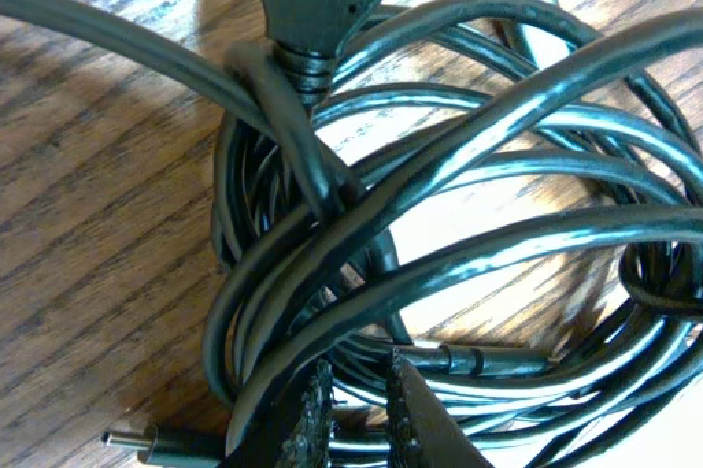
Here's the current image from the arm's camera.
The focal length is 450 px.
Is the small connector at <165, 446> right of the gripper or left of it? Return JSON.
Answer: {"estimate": "left"}
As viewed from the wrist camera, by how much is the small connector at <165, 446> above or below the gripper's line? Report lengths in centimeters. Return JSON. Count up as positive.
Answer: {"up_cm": -0.6}
